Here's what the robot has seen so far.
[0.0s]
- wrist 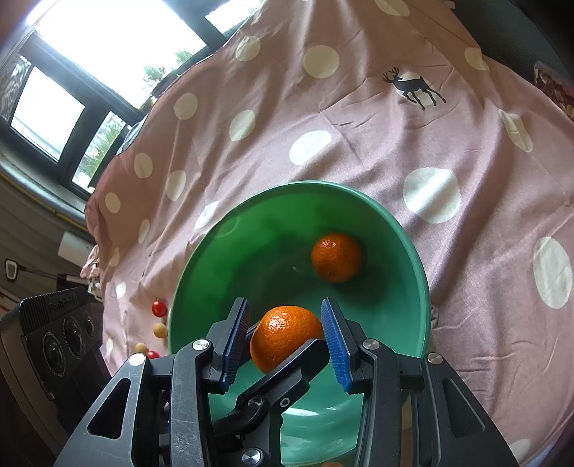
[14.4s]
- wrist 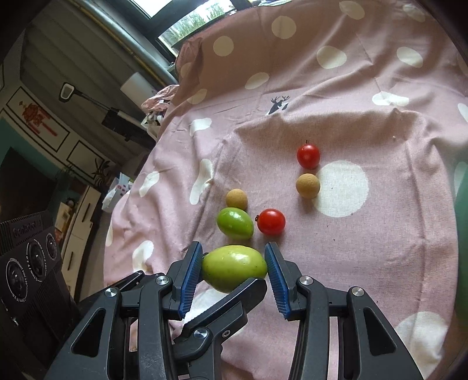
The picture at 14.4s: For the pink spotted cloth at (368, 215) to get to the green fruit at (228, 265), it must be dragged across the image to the left.
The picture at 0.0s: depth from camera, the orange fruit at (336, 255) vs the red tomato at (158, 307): closer
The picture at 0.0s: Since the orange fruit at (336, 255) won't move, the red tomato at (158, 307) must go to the right in the image to meet it.
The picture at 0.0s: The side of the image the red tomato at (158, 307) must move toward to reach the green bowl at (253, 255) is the right.
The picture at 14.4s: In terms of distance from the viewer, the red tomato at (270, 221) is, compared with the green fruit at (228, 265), farther.
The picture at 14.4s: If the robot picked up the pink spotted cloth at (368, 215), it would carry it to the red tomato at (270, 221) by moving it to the left in the frame.
